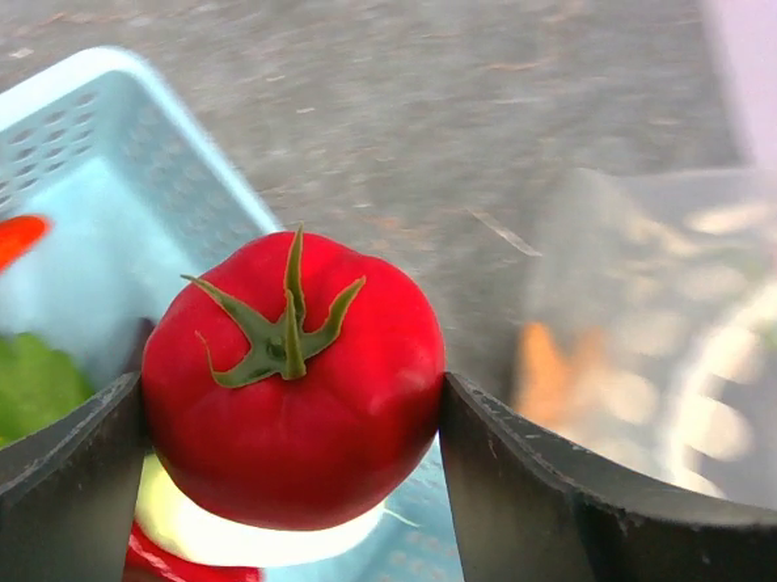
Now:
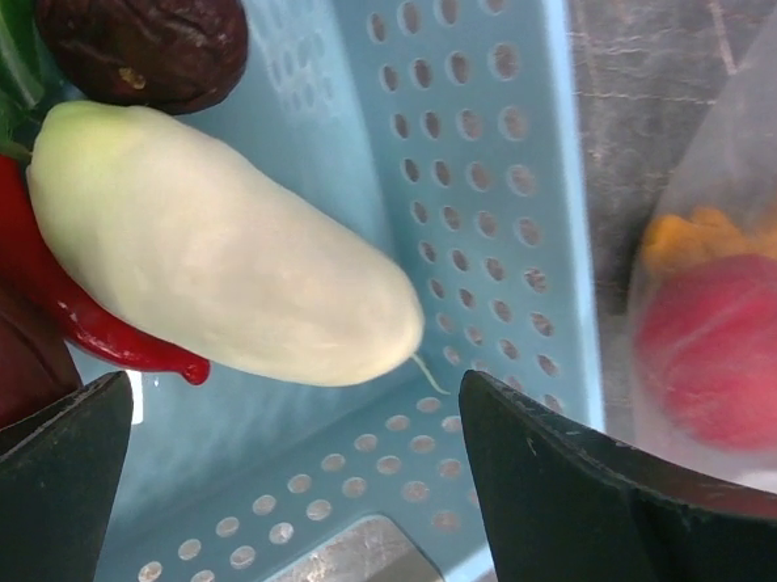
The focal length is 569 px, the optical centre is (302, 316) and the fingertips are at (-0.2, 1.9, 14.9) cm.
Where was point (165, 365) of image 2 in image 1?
[232, 581]
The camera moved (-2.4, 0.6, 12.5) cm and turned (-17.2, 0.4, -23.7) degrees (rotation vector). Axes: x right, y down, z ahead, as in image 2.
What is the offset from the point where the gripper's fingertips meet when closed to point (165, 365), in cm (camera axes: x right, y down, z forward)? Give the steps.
Match in image 1: (232, 581)
Lens distortion: small, but the shift is too small to rely on once the turn is undone
Estimated depth ≈ 17.2 cm
Right of the camera = (x - centre x) * depth / focal length = (165 - 302) * 17.2 / 569 = -4.1 cm
Down from the camera = (y - centre y) * depth / focal length = (365 - 316) * 17.2 / 569 = 1.5 cm
Offset = (right, down, depth) - fingertips = (-4.1, 1.5, 17.2) - (-0.2, 1.9, 14.9) = (-3.9, -0.4, 2.3) cm
Would closing now pinch that exact spot? no
